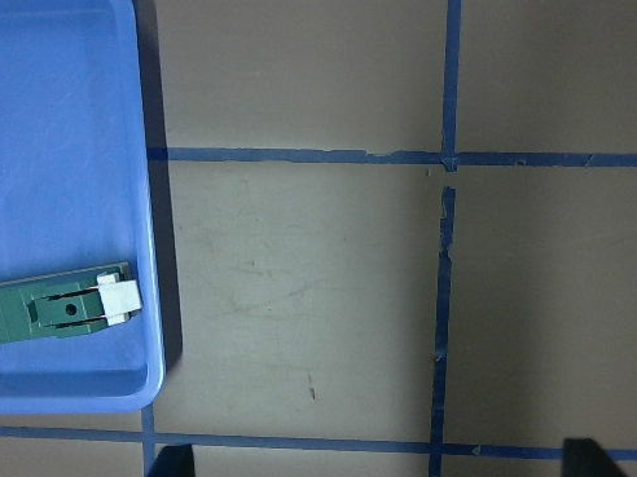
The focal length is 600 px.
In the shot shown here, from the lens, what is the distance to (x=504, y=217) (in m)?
0.459

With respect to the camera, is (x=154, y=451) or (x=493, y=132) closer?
(x=493, y=132)

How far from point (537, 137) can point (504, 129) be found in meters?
0.026

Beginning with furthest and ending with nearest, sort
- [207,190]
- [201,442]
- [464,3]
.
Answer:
1. [201,442]
2. [207,190]
3. [464,3]

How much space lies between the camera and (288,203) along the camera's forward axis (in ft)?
1.538

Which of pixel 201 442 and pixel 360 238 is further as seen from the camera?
pixel 201 442

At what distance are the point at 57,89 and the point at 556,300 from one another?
16.49 inches

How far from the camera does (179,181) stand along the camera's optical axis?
47.1cm

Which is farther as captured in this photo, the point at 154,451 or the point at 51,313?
the point at 154,451

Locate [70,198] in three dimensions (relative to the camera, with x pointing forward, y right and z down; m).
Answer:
(0.478, -0.196, -0.032)

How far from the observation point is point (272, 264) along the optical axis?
18.81 inches

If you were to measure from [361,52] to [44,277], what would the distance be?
30.4cm

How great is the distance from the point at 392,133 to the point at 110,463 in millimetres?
365

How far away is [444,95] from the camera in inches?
17.60

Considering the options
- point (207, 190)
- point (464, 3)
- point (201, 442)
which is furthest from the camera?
point (201, 442)

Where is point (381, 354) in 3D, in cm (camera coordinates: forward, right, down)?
(48.4, 5.1, 9.4)

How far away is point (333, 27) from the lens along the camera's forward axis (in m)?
0.444

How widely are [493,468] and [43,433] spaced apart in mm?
382

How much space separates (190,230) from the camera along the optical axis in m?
0.478

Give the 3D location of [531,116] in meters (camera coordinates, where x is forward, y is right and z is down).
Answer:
(0.445, 0.159, -0.091)

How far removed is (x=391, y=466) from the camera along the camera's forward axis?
500 millimetres

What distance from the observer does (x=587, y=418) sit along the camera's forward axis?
481 millimetres

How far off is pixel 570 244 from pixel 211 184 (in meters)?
0.281
